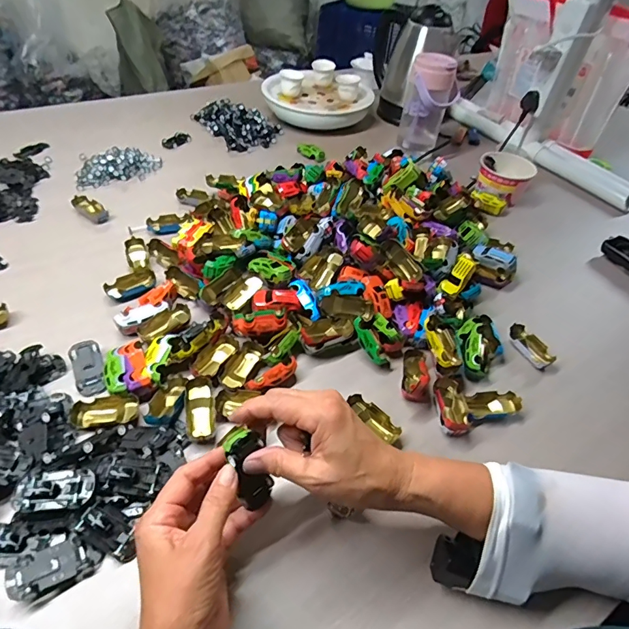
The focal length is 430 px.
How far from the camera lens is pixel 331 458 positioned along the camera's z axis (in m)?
0.311

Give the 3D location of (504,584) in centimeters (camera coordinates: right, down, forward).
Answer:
(14.6, 20.9, 33.5)

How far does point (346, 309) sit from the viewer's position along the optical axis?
54.8cm

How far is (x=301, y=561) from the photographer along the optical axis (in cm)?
37.6

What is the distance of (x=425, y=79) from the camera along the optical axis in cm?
76.8

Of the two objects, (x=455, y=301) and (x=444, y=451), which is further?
(x=455, y=301)

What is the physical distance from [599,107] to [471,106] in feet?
0.889

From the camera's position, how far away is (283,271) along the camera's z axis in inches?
22.68

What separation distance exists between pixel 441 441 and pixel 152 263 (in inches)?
17.86

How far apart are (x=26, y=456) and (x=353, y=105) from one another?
35.82 inches

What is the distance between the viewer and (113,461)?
1.266 ft

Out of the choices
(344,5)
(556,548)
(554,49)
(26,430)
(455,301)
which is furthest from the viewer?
(344,5)

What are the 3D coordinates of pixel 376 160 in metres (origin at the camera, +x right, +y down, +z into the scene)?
(0.106, -0.262, 0.741)

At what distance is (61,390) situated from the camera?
0.454 metres

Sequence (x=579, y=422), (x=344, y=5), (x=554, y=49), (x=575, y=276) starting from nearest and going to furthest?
(x=579, y=422), (x=575, y=276), (x=554, y=49), (x=344, y=5)

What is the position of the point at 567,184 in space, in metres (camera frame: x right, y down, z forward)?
(0.478, -0.246, 0.821)

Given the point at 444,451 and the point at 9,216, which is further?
the point at 9,216

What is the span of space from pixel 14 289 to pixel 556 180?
3.020 feet

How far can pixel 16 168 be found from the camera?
735 mm

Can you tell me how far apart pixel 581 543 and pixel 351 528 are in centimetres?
18.1

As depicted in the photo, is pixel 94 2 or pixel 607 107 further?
pixel 94 2

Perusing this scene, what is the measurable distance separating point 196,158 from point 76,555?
70.2cm

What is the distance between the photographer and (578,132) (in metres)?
0.839
